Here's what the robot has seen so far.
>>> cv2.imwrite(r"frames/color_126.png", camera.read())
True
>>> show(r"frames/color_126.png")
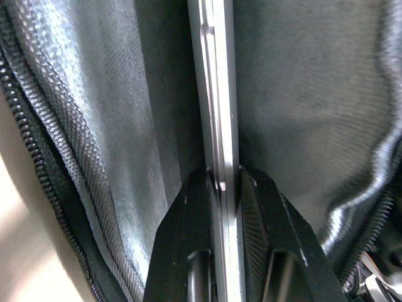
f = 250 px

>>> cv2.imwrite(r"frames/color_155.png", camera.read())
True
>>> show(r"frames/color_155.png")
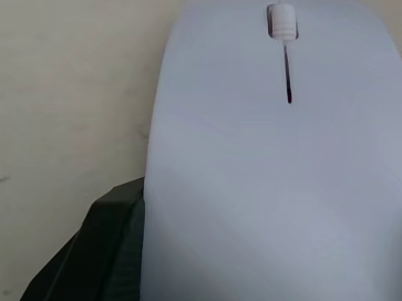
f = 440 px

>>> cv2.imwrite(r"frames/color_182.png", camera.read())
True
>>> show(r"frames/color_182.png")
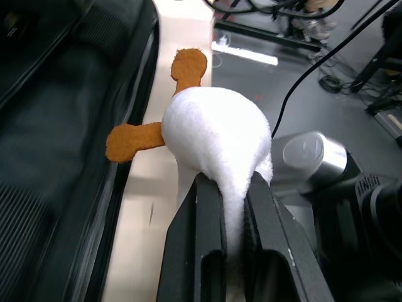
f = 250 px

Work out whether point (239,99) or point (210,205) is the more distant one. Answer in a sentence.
Point (239,99) is deeper.
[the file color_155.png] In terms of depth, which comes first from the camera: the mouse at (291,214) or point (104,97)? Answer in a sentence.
The mouse at (291,214) is closer.
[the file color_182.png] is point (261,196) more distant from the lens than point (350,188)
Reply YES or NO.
NO
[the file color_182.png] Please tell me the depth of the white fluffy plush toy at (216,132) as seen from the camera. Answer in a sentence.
It's about 8 cm away.
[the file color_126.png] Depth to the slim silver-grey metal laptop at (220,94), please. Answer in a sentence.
The slim silver-grey metal laptop at (220,94) sits about 7 cm away.
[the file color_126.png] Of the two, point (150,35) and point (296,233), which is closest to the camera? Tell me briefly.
Point (296,233), it seems.
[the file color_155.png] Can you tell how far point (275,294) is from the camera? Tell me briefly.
About 7 cm from the camera.
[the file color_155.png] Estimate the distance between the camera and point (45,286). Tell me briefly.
7 cm or so.
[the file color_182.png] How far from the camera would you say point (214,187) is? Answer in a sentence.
The depth is 7 cm.
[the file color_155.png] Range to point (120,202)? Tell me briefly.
Approximately 8 cm.
